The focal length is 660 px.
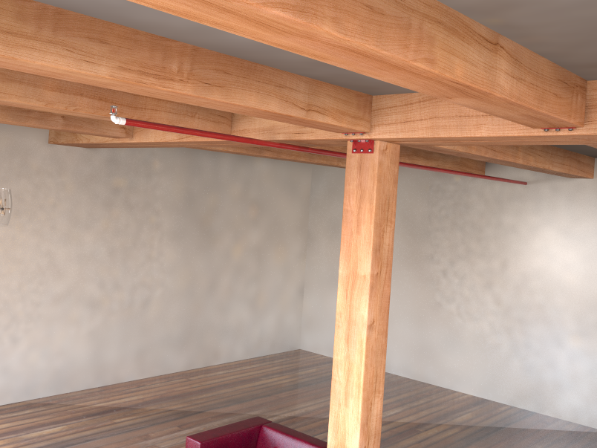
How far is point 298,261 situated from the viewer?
11443 mm

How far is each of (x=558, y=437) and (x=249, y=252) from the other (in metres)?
5.05

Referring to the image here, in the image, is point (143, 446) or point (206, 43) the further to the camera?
point (143, 446)

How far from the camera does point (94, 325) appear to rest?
27.8 feet

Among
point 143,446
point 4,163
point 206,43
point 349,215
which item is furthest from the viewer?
point 4,163

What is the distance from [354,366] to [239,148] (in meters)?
3.63

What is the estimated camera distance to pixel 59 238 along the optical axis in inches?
315

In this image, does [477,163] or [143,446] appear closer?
[143,446]

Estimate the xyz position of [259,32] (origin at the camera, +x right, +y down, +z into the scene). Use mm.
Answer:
(-123, -603, 2047)

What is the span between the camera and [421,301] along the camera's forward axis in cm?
1007

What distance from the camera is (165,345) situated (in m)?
9.38

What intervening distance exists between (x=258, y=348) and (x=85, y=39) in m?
8.37

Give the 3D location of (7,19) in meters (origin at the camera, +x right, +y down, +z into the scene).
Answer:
(-1.22, -0.86, 2.70)

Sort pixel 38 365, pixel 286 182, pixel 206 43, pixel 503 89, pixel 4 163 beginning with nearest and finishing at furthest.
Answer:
pixel 503 89 < pixel 206 43 < pixel 4 163 < pixel 38 365 < pixel 286 182

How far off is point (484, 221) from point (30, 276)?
240 inches

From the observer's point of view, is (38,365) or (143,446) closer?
(143,446)

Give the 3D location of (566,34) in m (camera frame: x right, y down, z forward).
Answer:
(1.15, -0.81, 2.83)

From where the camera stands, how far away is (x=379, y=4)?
2186 millimetres

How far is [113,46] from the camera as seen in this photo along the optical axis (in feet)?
10.1

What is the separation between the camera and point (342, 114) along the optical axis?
4.47m

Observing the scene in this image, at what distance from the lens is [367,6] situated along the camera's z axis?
214cm

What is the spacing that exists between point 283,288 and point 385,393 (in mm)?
2711

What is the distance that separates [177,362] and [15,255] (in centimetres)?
298
